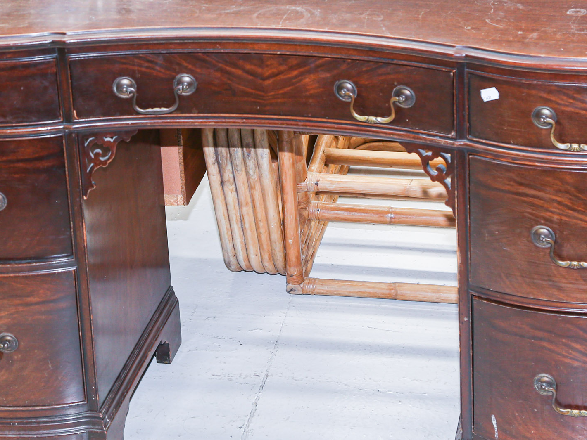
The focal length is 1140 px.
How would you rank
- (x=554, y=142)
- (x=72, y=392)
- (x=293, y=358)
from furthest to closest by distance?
(x=293, y=358) > (x=72, y=392) > (x=554, y=142)

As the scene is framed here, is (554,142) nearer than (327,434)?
Yes

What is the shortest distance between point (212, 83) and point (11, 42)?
344 millimetres

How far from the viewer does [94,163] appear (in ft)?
6.77

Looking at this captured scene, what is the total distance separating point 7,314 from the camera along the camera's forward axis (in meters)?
2.18

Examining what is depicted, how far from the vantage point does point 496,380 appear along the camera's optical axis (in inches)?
81.9

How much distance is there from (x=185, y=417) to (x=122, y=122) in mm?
773

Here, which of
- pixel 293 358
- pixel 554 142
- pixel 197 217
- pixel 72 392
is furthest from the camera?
pixel 197 217

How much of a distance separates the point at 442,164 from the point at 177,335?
0.75 m

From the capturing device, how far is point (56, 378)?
224 centimetres

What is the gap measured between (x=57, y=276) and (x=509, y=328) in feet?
2.76

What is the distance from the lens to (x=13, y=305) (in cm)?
217

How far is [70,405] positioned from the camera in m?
2.26

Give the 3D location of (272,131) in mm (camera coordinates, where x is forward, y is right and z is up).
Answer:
(2823, -52, 220)

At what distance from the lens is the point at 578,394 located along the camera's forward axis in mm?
2025

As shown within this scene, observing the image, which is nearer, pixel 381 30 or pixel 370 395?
pixel 381 30

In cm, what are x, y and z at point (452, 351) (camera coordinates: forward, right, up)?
(269, 37, -31)

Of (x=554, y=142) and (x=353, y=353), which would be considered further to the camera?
(x=353, y=353)

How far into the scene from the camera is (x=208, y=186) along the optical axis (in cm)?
358

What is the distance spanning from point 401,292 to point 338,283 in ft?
0.54

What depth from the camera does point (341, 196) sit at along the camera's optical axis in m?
3.34

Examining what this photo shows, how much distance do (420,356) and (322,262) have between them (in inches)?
19.5

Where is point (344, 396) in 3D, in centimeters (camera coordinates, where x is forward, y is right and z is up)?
(255, 11, -39)
